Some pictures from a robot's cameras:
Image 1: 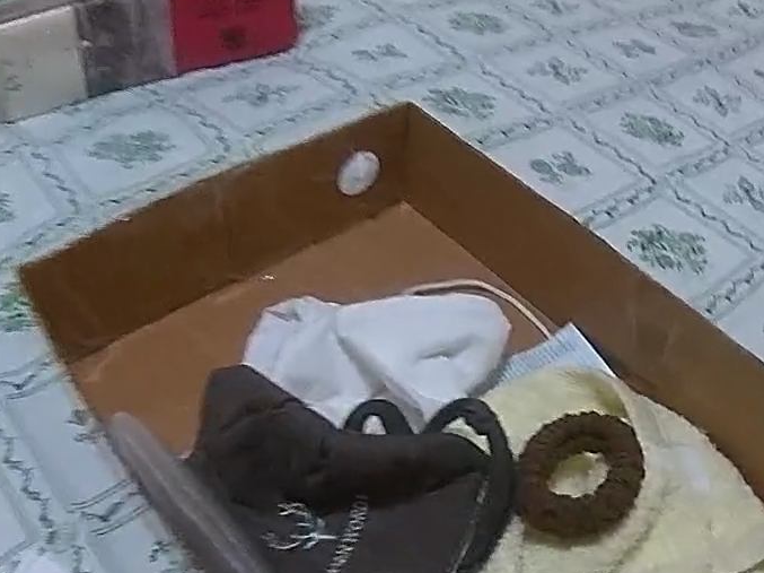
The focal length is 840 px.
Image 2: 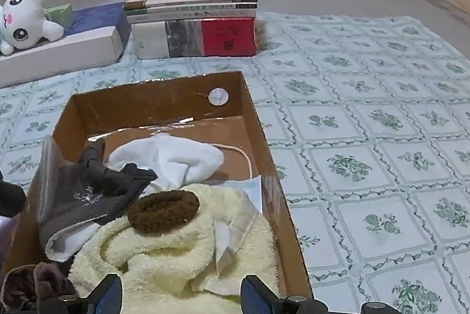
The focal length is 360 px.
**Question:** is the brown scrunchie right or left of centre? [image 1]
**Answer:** right

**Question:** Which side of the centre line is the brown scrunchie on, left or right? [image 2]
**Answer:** left

